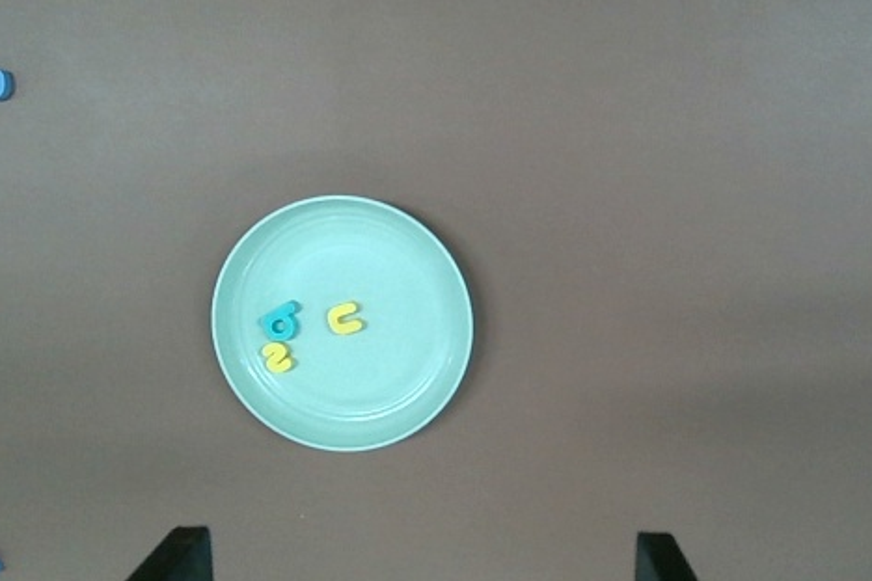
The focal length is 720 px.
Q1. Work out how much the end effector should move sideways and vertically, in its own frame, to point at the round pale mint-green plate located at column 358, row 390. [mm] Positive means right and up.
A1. -80, -71

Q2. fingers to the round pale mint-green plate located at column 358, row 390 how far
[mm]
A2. 420

